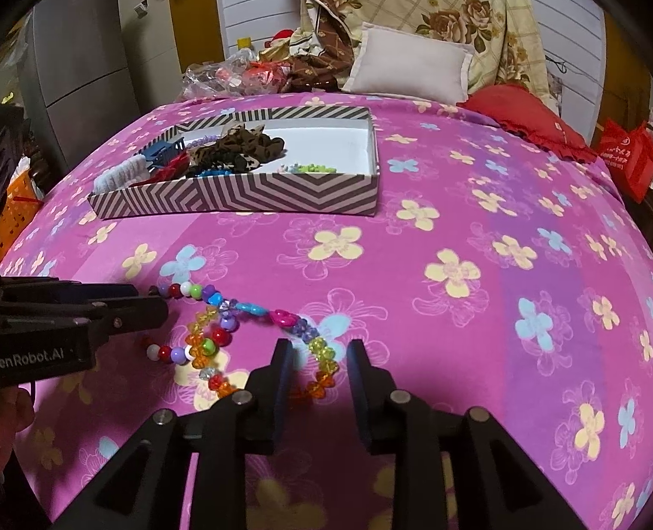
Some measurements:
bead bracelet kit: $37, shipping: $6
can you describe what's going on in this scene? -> a bed is covered with a pink and purple flowered sheet, with a zigzag-patterned box of small accessories and some colorful beaded jewelry on it. a pale pillow and a red one sit toward the back. black gripper jaws reach in from the bottom of the view, and another black device pokes in from the left.
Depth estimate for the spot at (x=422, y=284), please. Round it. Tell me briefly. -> Estimated at 16 centimetres.
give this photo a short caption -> colorful beaded jewelry on a floral bed
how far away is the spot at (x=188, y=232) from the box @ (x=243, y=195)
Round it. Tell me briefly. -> approx 6 centimetres
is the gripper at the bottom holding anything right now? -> no, its jaws look open with nothing clearly gripped between them, though the beads are just beyond them.
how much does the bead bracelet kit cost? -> the bead bracelet kit costs $37.
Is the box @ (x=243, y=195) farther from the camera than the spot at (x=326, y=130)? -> No
